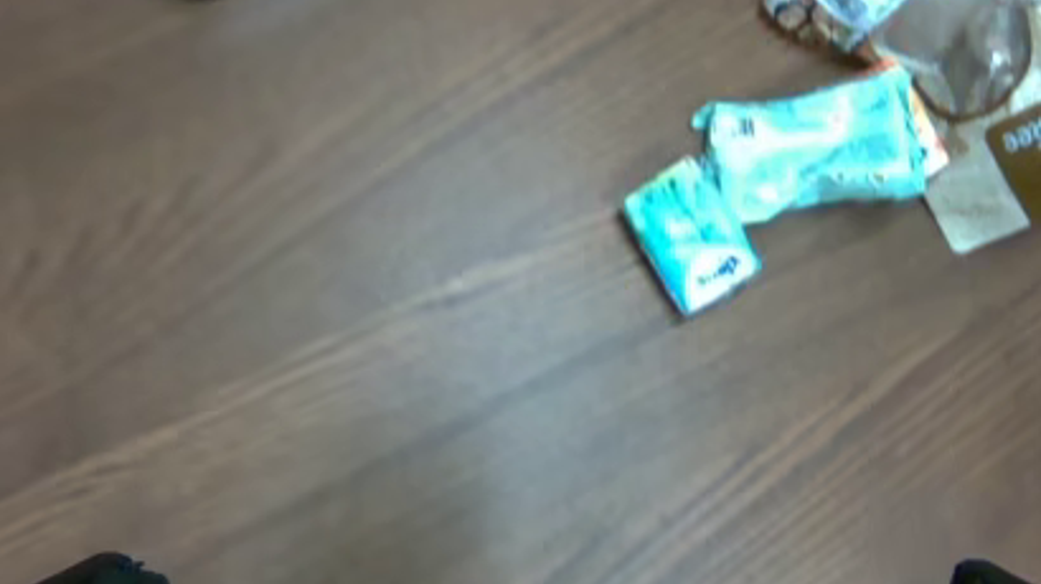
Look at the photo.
1. how long the small teal packet at (x=686, y=227) is in centimetres? No need to be exact. Don't use digits.
Eight centimetres
2. width of the small teal packet at (x=686, y=227) in centimetres? No need to be exact. Don't use digits.
Five centimetres
